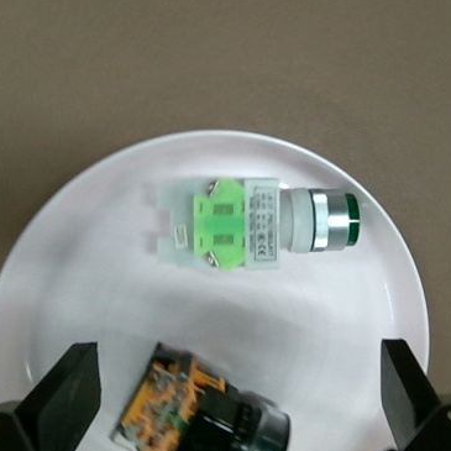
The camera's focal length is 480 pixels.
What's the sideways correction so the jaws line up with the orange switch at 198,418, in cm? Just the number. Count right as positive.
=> -1.8
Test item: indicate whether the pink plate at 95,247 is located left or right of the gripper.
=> left
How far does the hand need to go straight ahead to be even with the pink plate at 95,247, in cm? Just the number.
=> 4.4
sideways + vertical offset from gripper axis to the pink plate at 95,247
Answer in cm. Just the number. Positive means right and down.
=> (-6.4, -2.4)
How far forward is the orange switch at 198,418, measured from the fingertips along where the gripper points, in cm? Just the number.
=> 2.2
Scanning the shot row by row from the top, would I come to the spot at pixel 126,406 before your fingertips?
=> no
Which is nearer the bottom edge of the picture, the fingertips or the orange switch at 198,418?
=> the orange switch at 198,418
